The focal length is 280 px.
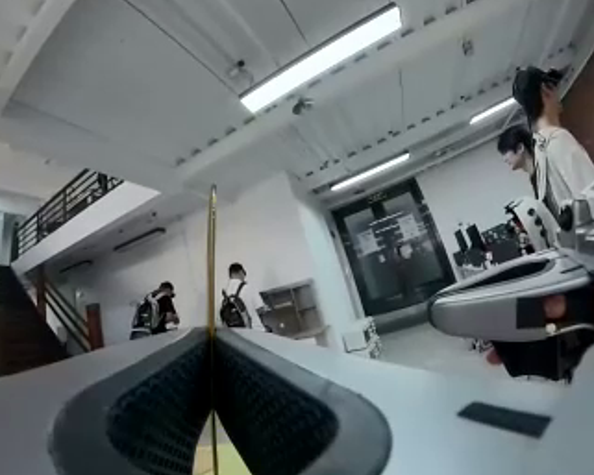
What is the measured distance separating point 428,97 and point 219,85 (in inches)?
110.68

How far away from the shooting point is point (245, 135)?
2.66 meters

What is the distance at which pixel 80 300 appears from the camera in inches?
196.07

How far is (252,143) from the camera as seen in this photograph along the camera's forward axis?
2712 mm

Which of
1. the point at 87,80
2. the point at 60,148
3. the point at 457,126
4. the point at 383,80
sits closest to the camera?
the point at 87,80

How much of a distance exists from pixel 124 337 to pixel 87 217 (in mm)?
2537

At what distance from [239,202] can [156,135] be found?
1919mm

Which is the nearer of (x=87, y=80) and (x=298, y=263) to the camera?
(x=87, y=80)

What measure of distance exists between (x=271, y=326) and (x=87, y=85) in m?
3.42

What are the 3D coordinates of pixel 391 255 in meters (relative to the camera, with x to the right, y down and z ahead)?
(1.946, 0.398, 5.969)

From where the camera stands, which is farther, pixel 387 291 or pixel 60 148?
pixel 387 291

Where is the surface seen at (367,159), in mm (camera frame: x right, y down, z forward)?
(1128, -1176, 4360)

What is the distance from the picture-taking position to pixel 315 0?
1.55m

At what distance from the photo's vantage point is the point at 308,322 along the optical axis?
3.62 meters

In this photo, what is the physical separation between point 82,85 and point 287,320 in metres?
3.44

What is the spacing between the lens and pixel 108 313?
472.4 centimetres

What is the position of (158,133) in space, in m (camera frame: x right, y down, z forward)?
(-1.287, -0.983, 2.286)

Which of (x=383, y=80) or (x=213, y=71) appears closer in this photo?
(x=213, y=71)

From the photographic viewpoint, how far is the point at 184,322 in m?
4.23

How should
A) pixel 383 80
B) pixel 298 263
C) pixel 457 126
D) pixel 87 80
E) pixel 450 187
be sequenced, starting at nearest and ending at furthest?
pixel 87 80
pixel 383 80
pixel 298 263
pixel 457 126
pixel 450 187

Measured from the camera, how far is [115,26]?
1137 millimetres

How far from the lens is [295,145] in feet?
11.49

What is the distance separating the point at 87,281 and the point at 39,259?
1.24 meters
